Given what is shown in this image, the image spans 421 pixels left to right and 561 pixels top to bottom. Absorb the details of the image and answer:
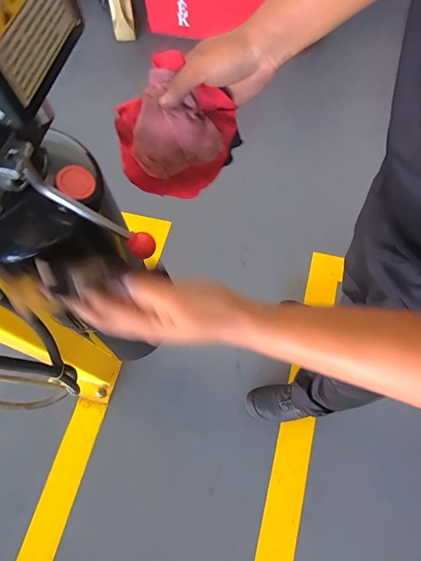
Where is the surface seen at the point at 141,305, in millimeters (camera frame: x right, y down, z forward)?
(-62, 22, 333)

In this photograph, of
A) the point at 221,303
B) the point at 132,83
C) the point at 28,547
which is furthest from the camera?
the point at 132,83

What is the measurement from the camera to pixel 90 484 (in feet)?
3.793

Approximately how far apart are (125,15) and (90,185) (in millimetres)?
2009

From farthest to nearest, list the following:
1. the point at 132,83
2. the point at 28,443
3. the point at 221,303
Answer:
the point at 132,83, the point at 28,443, the point at 221,303

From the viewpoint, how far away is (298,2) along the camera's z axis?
38.6cm

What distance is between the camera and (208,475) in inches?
46.40

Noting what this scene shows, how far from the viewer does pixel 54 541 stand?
1.085 metres

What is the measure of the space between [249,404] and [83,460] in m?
0.553

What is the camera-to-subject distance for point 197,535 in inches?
44.16

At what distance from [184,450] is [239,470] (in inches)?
7.22

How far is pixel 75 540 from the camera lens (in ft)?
3.585

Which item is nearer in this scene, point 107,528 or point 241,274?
point 107,528

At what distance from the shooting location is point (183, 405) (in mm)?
1254

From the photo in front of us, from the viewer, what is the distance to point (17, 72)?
21.3 centimetres

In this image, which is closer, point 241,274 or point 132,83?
point 241,274

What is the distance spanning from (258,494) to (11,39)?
4.054 ft

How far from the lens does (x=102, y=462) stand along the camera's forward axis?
1.182 m

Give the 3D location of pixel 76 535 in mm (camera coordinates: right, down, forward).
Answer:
(-394, 749, 1099)

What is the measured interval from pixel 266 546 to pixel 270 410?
36.6 centimetres

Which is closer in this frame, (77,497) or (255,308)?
(255,308)

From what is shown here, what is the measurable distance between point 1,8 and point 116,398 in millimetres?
1201

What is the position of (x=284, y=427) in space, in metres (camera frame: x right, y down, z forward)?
(0.234, 0.467, 1.190)
